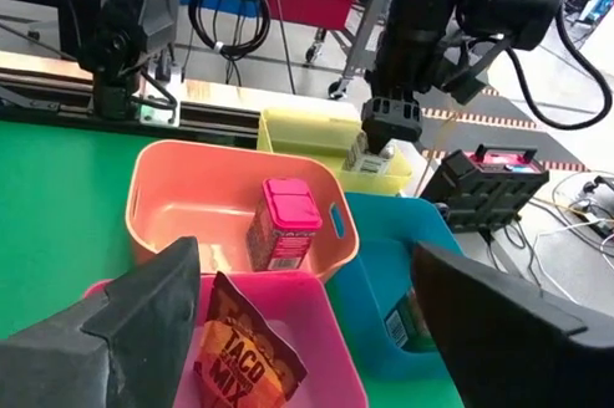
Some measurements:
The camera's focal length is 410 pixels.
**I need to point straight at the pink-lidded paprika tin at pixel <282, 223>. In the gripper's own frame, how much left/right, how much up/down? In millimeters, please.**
1mm to the left and 103mm down

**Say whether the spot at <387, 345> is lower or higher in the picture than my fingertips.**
Lower

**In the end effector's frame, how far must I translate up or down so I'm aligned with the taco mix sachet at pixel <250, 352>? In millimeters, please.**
134mm down

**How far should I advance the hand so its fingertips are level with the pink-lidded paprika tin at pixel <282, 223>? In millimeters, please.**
Approximately 232mm

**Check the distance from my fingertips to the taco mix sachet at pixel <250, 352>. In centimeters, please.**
Approximately 17.4cm

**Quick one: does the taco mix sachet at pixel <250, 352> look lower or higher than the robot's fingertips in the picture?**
Lower

